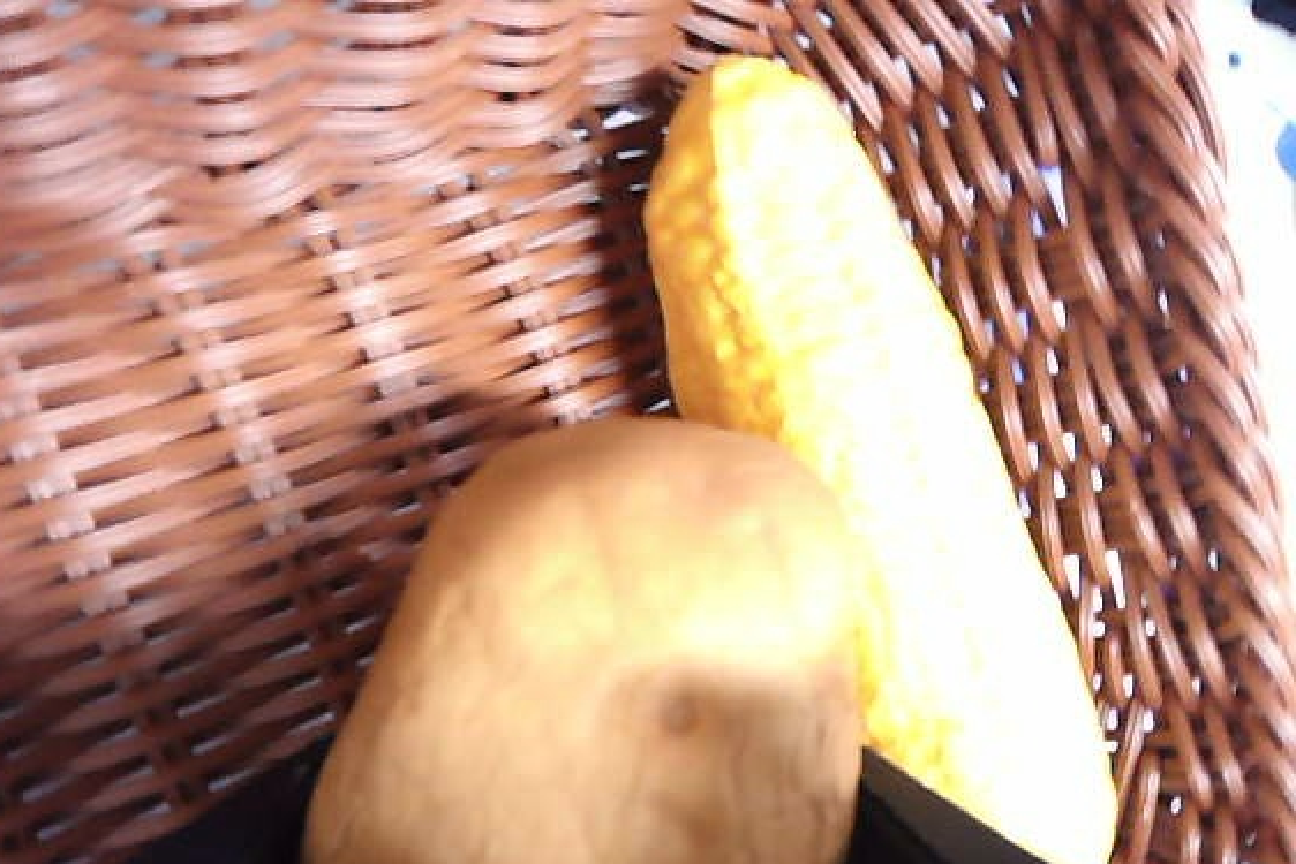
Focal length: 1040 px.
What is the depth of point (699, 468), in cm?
10.7
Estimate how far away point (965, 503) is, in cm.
16.1
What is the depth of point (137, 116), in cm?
14.4
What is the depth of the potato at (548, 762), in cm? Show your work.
Physical size ≈ 5.4 cm
Edge pixels: (327, 757), (858, 770)
Size in the image = √((858 − 327)² + (770 − 757)²) = 531 px
Depth = focal length × physical size / size in the image = 1040 × 5.4 / 531 = 10.6 cm
